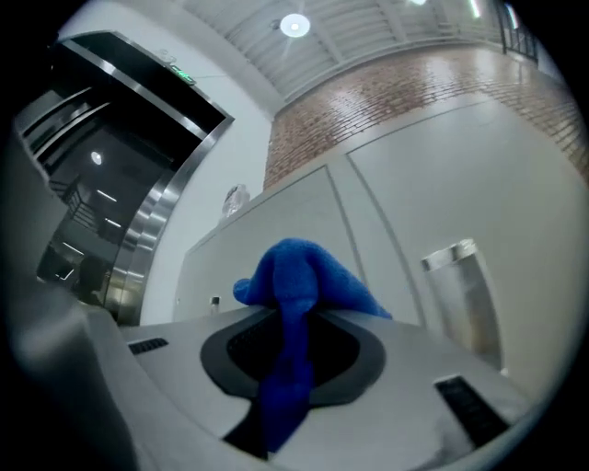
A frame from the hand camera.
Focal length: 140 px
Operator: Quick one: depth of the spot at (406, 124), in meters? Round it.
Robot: 0.12
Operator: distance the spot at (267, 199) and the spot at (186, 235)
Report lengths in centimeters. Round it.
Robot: 52
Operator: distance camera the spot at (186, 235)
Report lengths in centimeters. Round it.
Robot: 51
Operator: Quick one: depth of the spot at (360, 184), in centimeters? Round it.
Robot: 13
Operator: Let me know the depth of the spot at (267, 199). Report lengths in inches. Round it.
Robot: 9
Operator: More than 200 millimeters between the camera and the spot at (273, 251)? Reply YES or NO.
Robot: NO.
